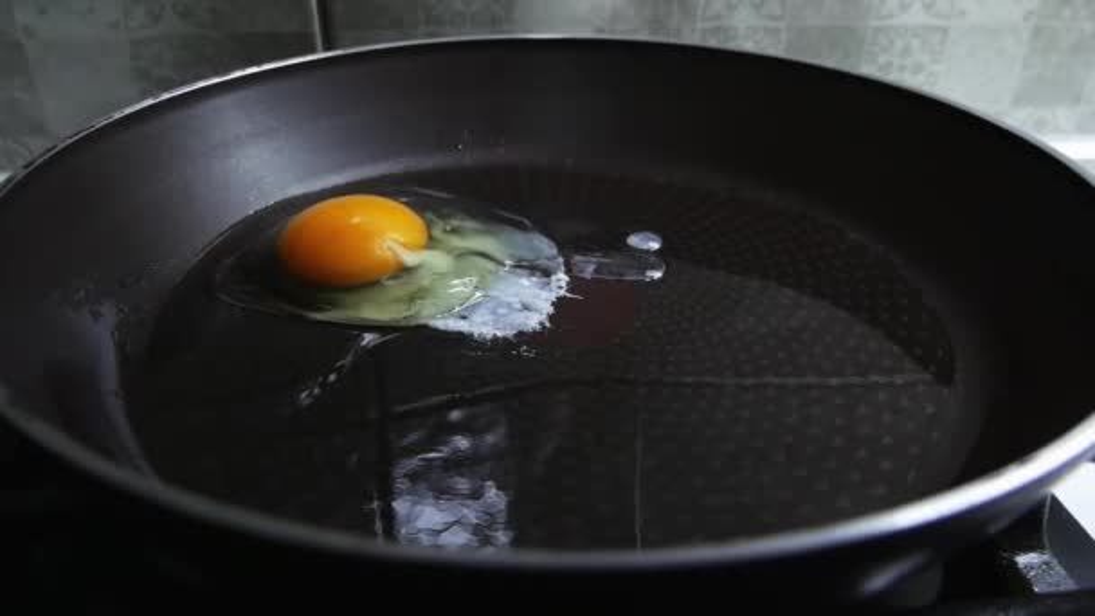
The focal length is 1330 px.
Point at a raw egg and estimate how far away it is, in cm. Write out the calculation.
Pixel: (404, 265)
Edge pixels: (231, 262), (566, 276)
Size in pixels = √((566 − 231)² + (276 − 262)²) = 335 px
Actual size ≈ 9.0 cm
Distance = focal length × actual size ÷ size in pixels = 1330 × 9.0 ÷ 335 = 35.7 cm
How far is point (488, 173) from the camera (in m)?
0.408
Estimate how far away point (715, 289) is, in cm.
36.1
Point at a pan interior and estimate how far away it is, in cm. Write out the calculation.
Pixel: (580, 397)
Edge pixels: (134, 411), (969, 361)
Size in pixels = √((969 − 134)² + (411 − 361)²) = 836 px
Actual size ≈ 20.4 cm
Distance = focal length × actual size ÷ size in pixels = 1330 × 20.4 ÷ 836 = 32.5 cm
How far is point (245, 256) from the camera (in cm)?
36.9
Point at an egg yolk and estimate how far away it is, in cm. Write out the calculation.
Pixel: (350, 240)
Edge pixels: (278, 253), (425, 227)
Size in pixels = √((425 − 278)² + (253 − 227)²) = 149 px
Actual size ≈ 4.0 cm
Distance = focal length × actual size ÷ size in pixels = 1330 × 4.0 ÷ 149 = 35.7 cm
